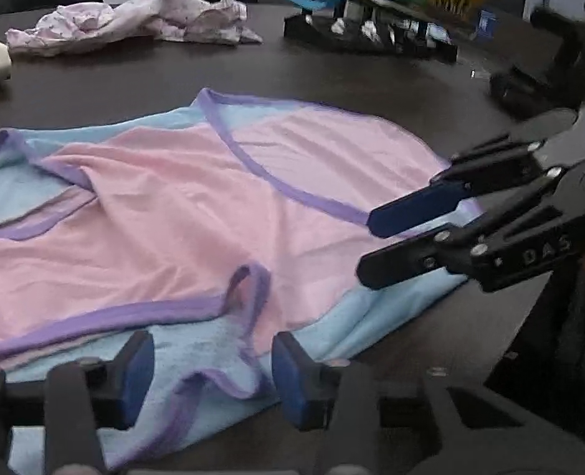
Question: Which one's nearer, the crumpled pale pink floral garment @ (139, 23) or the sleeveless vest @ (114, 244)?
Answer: The sleeveless vest

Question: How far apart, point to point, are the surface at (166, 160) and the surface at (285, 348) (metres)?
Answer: About 0.214 meters

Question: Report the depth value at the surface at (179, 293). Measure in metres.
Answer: About 0.207 meters

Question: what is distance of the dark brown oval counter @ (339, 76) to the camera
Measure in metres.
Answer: About 0.665 meters

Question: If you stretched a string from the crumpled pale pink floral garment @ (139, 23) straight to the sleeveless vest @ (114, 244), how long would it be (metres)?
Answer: About 0.492 meters

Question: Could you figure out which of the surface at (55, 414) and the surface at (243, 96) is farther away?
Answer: The surface at (243, 96)

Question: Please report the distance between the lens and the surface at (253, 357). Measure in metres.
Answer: About 0.187 meters

